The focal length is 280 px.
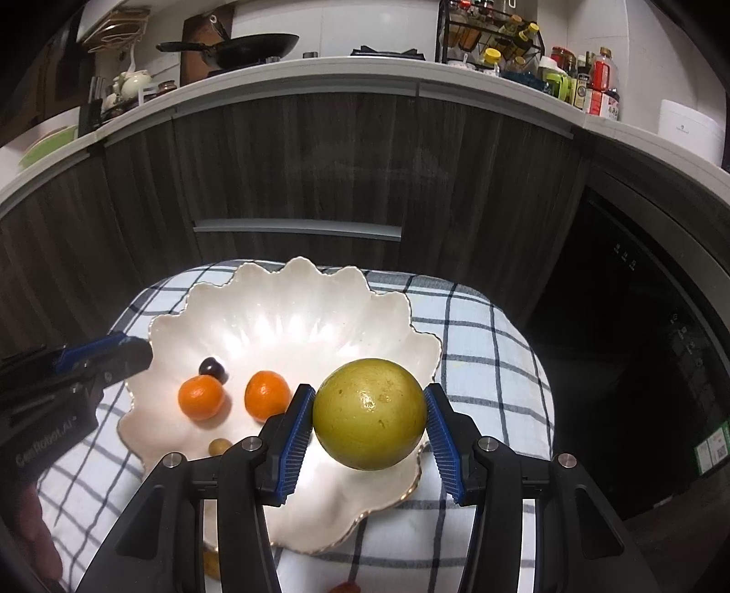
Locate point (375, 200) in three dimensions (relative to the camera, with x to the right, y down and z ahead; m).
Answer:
(0.016, -0.255, 0.594)

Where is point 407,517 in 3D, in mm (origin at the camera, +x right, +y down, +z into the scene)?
(31, 161, 180)

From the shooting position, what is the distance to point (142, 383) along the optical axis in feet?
0.630

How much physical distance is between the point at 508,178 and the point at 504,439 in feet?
1.751

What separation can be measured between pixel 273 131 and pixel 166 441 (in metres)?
0.596

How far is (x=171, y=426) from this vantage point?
197 millimetres

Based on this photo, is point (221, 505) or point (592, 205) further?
point (592, 205)

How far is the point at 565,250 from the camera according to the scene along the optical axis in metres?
0.540

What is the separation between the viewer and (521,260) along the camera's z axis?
644mm

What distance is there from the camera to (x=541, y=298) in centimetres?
65.7

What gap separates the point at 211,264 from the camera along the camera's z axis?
41.9 cm

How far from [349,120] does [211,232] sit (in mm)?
482

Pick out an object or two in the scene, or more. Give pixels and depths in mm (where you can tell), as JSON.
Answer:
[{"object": "yellow-green round fruit", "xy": [370, 413], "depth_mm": 93}, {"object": "small olive-coloured fruit", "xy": [219, 446]}, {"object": "dark berry", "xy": [212, 367], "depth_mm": 244}, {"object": "checked cloth", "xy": [478, 328], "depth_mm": 331}, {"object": "white scalloped bowl", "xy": [283, 315], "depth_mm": 309}]

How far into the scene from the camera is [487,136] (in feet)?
1.496

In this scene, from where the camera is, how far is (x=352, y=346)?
0.959 ft

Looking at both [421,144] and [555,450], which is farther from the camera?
[421,144]

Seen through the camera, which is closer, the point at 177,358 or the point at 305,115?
the point at 177,358

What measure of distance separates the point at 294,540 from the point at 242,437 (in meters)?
0.119
